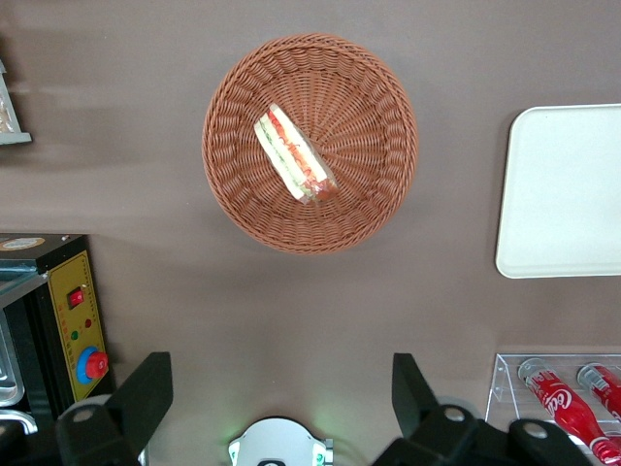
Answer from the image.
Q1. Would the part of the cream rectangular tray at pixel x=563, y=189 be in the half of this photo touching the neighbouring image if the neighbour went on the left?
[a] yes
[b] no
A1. [b] no

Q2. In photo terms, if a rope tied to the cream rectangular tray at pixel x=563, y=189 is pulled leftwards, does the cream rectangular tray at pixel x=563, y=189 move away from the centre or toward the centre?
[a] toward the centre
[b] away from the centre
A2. [a] toward the centre

